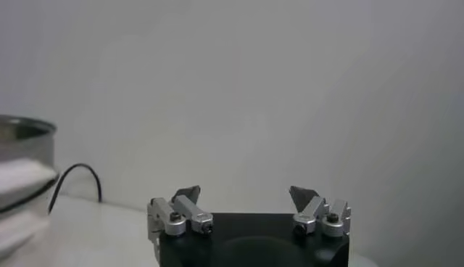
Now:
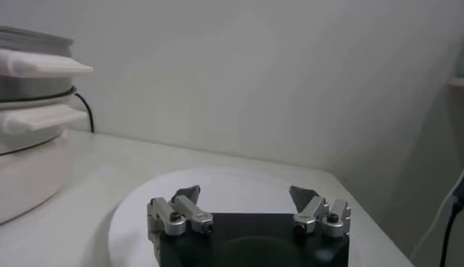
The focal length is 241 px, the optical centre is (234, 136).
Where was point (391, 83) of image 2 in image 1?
[453, 154]
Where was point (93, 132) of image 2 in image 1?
[99, 202]
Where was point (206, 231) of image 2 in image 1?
on the gripper
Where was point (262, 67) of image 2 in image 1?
[280, 137]
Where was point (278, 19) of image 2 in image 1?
[296, 83]
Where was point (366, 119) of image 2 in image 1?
[421, 200]
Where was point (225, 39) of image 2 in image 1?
[235, 108]
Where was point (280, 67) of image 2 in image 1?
[301, 138]
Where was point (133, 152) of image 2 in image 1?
[132, 238]
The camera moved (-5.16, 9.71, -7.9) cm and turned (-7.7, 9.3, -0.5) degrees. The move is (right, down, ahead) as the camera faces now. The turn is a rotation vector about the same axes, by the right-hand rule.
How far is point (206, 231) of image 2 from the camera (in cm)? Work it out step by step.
In image 1: it moves with the camera, so can't triangulate
Depth ≈ 14.3 cm
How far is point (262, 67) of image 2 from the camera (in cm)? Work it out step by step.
In image 1: (280, 137)
Lens distortion: small
With the camera's turn undone = (280, 137) rotated by (7.7, -9.3, 0.5) degrees = (241, 105)
Shift in y = 105 - 67 = 38 px
Pixels from centre = 105 - 136 = -31 px
Depth = (focal length · move down - pixels from centre · move ahead) / shift = (241 · 9.71 - (-31) · (-7.9)) / 38 = (2340.11 - 244.9) / 38 = 2095.21 / 38 = 55.1 cm
